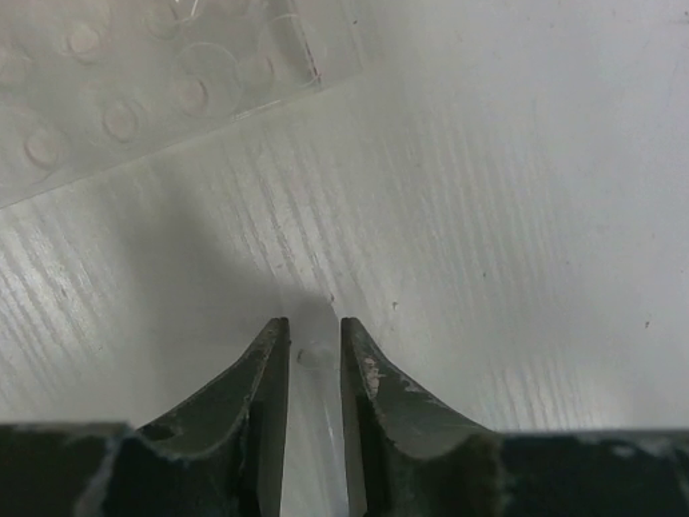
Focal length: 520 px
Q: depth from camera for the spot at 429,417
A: 3 in, roughly.
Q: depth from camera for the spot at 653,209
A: 8 in, roughly.
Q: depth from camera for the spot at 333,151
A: 6 in, roughly.
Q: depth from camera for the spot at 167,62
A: 5 in, roughly.
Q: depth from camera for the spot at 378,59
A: 6 in, roughly.
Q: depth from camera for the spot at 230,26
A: 5 in, roughly.
